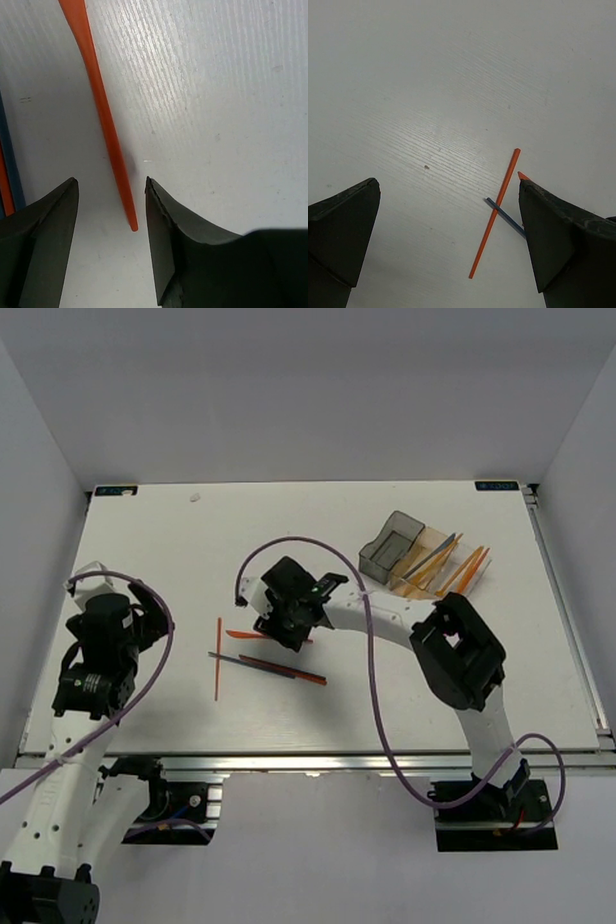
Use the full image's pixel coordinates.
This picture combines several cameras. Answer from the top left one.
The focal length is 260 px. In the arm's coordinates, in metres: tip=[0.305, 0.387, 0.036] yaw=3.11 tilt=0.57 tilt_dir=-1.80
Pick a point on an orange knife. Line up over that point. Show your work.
Orange knife: pixel (98, 104)
Going straight down, the gripper lands at: (109, 170)
Offset right in the picture ≈ -0.006 m
Offset up in the picture ≈ 0.043 m
Picture right, in the arm's axes = (cos(yaw), sin(yaw)) = (cos(3.11), sin(3.11)) = (-1.000, 0.032)
Picture up, in the arm's axes = (-sin(yaw), cos(yaw)) = (-0.032, -1.000)
Move = offset right × picture right + offset up × picture up = -0.006 × (-1.000, 0.032) + 0.043 × (-0.032, -1.000) = (0.005, -0.043) m
New position = tip + move = (0.305, 0.387) + (0.005, -0.043) = (0.310, 0.344) m
Length of the move = √(0.005² + (-0.043)²) = 0.043 m
Already lined up (within 0.02 m)? 0.043 ≥ 0.02, so no
